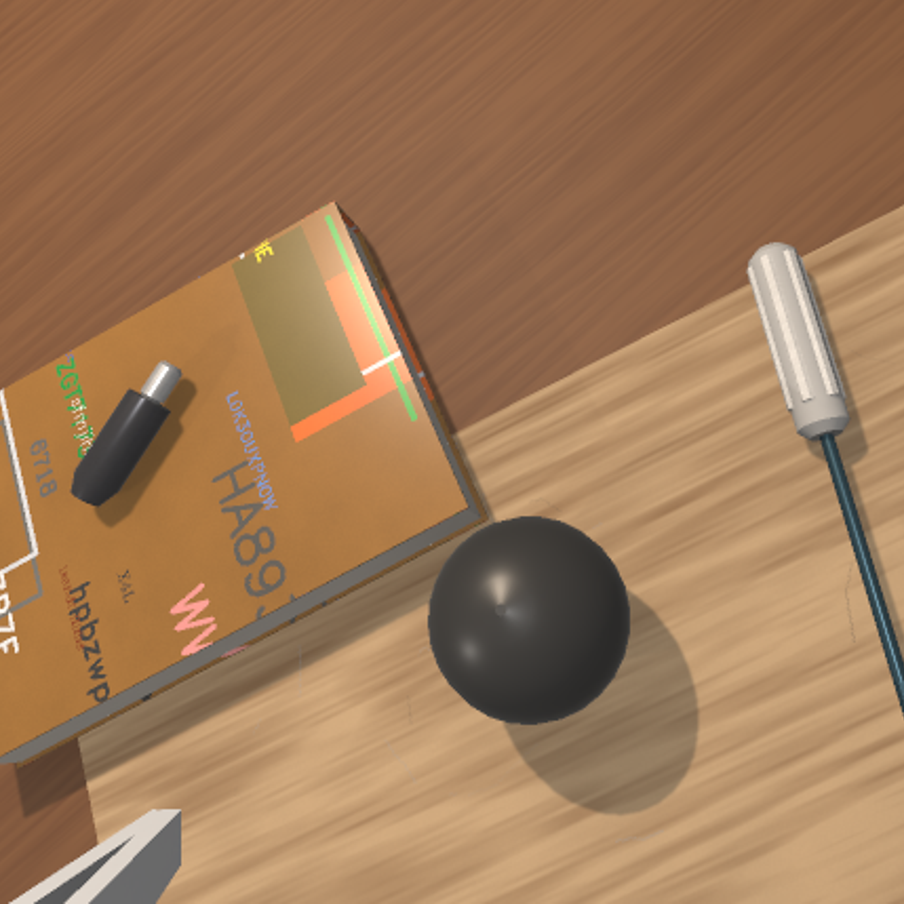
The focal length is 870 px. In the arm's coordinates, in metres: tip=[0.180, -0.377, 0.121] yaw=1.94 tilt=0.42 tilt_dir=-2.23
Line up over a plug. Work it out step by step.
Plug: pixel (125, 437)
Where the gripper would land: (687, 754)
Gap right in the image ≈ -0.179 m
Gap up in the image ≈ 0.094 m
Image right, in the arm's axes = (cos(yaw), sin(yaw)) = (cos(1.94), sin(1.94)) = (-0.361, 0.933)
Image up, in the arm's axes = (-sin(yaw), cos(yaw)) = (-0.933, -0.361)
Move = gap right × image right + gap up × image up = -0.179 × (-0.361, 0.933) + 0.094 × (-0.933, -0.361) = (-0.023, -0.201) m
Target = tip + move = (0.180, -0.377) + (-0.023, -0.201) = (0.157, -0.578) m
Distance to move = √((-0.023)² + (-0.201)²) = 0.202 m
Lined up before the move (within 0.02 m)? 0.202 ≥ 0.02, so no
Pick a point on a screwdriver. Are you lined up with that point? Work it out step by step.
Screwdriver: pixel (818, 411)
Where the gripper would land: (687, 754)
Gap right in the image ≈ 0.043 m
Gap up in the image ≈ 0.096 m
Image right, in the arm's axes = (cos(yaw), sin(yaw)) = (cos(1.94), sin(1.94)) = (-0.361, 0.933)
Image up, in the arm's axes = (-sin(yaw), cos(yaw)) = (-0.933, -0.361)
Move = gap right × image right + gap up × image up = 0.043 × (-0.361, 0.933) + 0.096 × (-0.933, -0.361) = (-0.105, 0.005) m
Target = tip + move = (0.180, -0.377) + (-0.105, 0.005) = (0.075, -0.372) m
Distance to move = √((-0.105)² + 0.005²) = 0.105 m
Lined up (within 0.02 m)? 0.105 ≥ 0.02, so no
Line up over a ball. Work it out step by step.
Ball: pixel (529, 620)
Where the gripper would land: (687, 754)
Gap right in the image ≈ -0.033 m
Gap up in the image ≈ 0.033 m
Image right, in the arm's axes = (cos(yaw), sin(yaw)) = (cos(1.94), sin(1.94)) = (-0.361, 0.933)
Image up, in the arm's axes = (-sin(yaw), cos(yaw)) = (-0.933, -0.361)
Move = gap right × image right + gap up × image up = -0.033 × (-0.361, 0.933) + 0.033 × (-0.933, -0.361) = (-0.019, -0.043) m
Target = tip + move = (0.180, -0.377) + (-0.019, -0.043) = (0.161, -0.420) m
Distance to move = √((-0.019)² + (-0.043)²) = 0.047 m
Lined up before the move (within 0.02 m)? 0.047 ≥ 0.02, so no
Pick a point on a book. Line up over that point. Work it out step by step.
Book: pixel (209, 508)
Where the gripper would land: (687, 754)
Gap right in the image ≈ -0.152 m
Gap up in the image ≈ 0.072 m
Image right, in the arm's axes = (cos(yaw), sin(yaw)) = (cos(1.94), sin(1.94)) = (-0.361, 0.933)
Image up, in the arm's axes = (-sin(yaw), cos(yaw)) = (-0.933, -0.361)
Move = gap right × image right + gap up × image up = -0.152 × (-0.361, 0.933) + 0.072 × (-0.933, -0.361) = (-0.012, -0.168) m
Target = tip + move = (0.180, -0.377) + (-0.012, -0.168) = (0.168, -0.545) m
Distance to move = √((-0.012)² + (-0.168)²) = 0.168 m
Lined up before the move (within 0.02 m)? 0.168 ≥ 0.02, so no
